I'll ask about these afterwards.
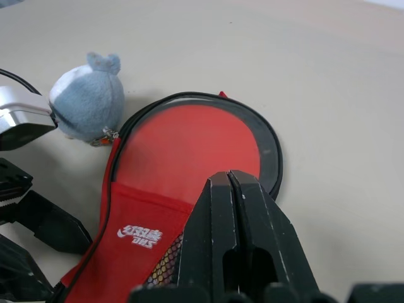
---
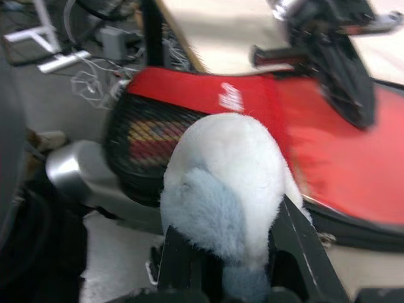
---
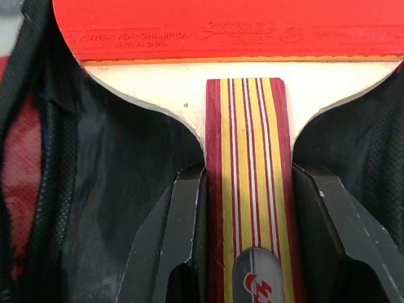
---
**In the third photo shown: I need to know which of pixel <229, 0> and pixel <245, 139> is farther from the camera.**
pixel <229, 0>

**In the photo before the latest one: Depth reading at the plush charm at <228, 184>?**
roughly 6 cm

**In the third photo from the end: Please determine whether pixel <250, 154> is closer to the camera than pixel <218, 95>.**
yep

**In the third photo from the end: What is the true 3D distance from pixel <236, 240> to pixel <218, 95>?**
roughly 26 cm

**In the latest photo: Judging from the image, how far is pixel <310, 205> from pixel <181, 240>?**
roughly 3 cm

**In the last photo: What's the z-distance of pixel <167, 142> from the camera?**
roughly 12 cm

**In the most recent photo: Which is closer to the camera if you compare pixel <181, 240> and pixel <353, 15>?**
pixel <181, 240>

